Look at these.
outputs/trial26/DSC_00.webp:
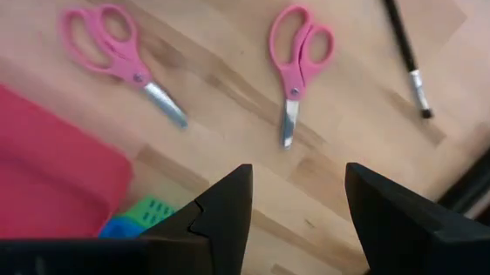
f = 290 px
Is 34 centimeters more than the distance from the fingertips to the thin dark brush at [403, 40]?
Yes
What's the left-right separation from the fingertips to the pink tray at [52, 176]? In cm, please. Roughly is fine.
22 centimeters left
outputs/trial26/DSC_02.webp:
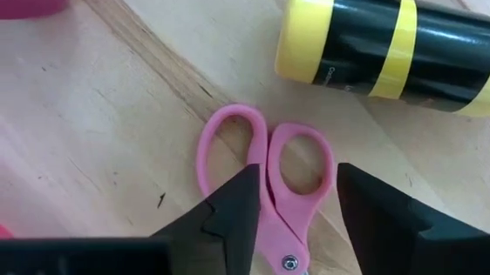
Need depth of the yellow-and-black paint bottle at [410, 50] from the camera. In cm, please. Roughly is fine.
Approximately 8 centimeters
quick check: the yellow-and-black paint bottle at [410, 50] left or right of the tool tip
Right
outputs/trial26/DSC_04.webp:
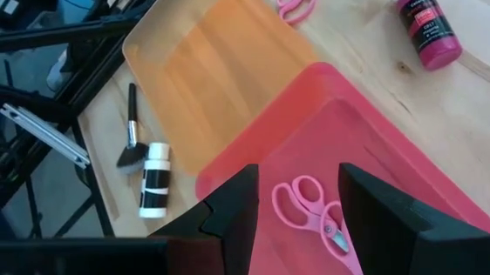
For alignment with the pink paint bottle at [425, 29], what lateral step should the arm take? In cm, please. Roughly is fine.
12 centimeters right
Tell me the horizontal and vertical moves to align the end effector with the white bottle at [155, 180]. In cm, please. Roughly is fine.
17 centimeters left, 14 centimeters down
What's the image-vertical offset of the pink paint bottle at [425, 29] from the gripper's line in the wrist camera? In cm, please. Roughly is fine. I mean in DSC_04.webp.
5 centimeters up
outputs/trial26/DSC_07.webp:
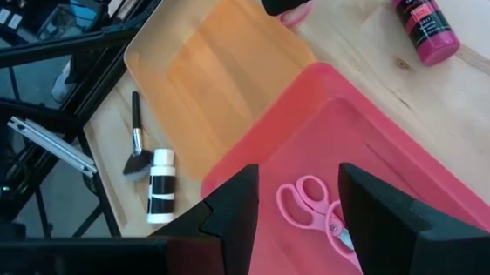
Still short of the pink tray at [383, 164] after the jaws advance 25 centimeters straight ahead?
No
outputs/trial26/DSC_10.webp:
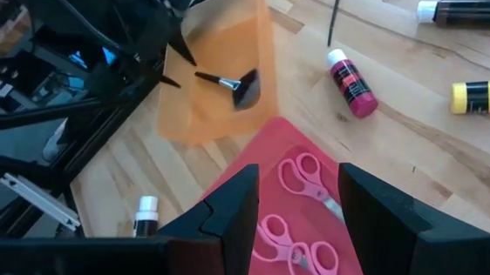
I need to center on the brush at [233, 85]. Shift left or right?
Left
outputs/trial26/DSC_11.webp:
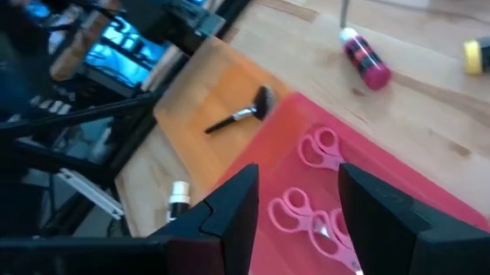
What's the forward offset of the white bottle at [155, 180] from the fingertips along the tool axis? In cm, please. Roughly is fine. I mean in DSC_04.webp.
Approximately 23 centimeters
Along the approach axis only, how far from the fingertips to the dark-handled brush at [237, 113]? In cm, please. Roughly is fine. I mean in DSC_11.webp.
Approximately 37 centimeters
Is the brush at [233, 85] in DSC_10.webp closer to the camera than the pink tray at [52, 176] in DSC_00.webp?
No
